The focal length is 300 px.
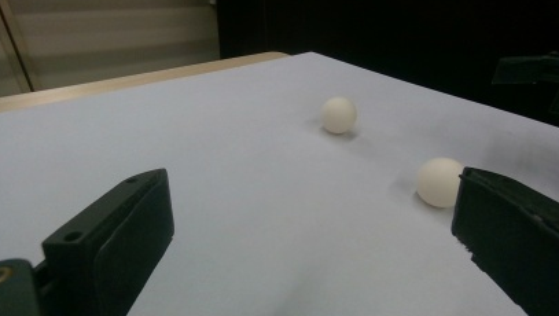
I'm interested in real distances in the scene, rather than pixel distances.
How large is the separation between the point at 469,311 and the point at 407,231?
0.062 m

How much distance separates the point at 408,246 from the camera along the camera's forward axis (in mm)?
206

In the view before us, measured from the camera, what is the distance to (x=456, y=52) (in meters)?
0.760

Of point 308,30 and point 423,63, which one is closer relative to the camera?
point 423,63

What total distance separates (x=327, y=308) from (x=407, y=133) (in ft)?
0.822

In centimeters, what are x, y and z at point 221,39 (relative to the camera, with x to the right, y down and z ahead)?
(-26.3, -54.2, 136.5)

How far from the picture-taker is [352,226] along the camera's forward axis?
21.8 centimetres

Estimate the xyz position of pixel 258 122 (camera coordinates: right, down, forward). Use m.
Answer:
(-0.023, -0.040, 0.341)

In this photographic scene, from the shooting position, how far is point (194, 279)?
171 millimetres

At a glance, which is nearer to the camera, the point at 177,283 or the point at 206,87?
the point at 177,283

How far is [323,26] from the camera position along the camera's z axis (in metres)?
1.048

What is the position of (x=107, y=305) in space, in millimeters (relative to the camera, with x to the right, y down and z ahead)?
(-35, 30, 60)

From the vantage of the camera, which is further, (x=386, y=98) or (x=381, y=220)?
(x=386, y=98)

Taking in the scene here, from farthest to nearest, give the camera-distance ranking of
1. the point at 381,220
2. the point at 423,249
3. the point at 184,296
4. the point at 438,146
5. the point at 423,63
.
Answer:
the point at 423,63, the point at 438,146, the point at 381,220, the point at 423,249, the point at 184,296

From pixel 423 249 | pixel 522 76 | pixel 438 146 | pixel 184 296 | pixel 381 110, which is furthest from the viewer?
pixel 381 110

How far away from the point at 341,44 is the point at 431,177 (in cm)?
88.5

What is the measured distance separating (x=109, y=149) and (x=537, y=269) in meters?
0.299

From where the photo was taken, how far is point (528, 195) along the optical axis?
0.066m

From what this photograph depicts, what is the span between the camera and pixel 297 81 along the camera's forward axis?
46.6 cm

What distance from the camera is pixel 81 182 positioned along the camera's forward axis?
9.12 inches

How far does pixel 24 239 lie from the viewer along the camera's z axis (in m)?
0.183

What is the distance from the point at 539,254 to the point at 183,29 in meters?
1.731

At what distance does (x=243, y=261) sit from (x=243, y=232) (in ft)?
0.078
